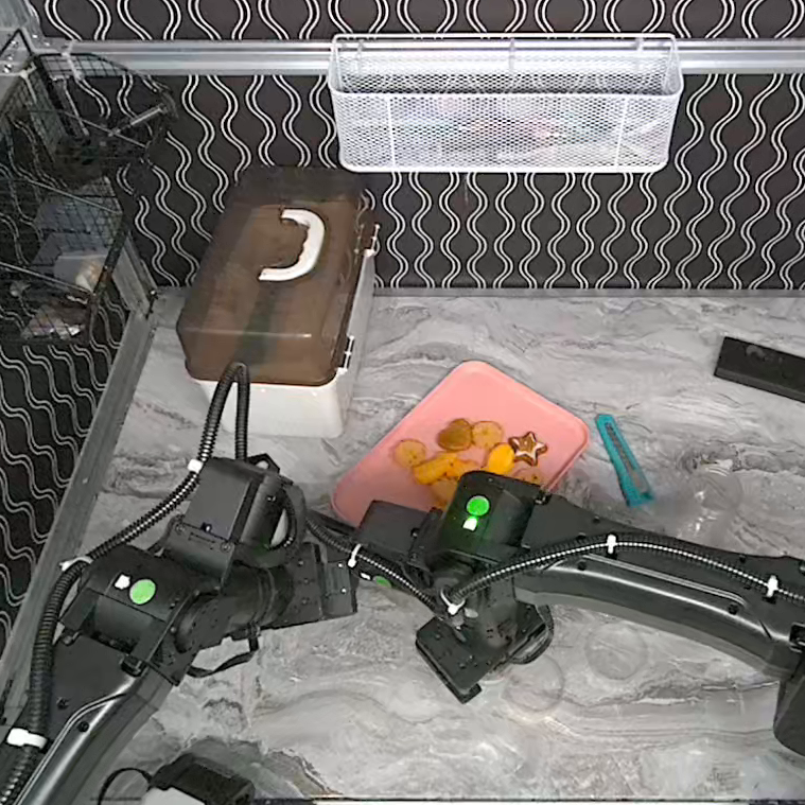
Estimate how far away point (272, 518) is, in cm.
58.3
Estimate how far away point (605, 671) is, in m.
0.867
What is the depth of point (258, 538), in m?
0.573
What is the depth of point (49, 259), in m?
0.855
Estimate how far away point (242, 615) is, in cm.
58.5
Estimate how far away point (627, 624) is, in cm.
49.9
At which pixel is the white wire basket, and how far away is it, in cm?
(472, 94), 60.8 cm
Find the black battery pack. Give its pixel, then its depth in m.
(748, 364), 1.120 m
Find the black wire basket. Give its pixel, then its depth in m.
(21, 219), 0.956 m
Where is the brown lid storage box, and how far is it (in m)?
(281, 280), 0.963 m
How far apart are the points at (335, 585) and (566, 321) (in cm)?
64.5
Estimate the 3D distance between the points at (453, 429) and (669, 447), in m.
0.290
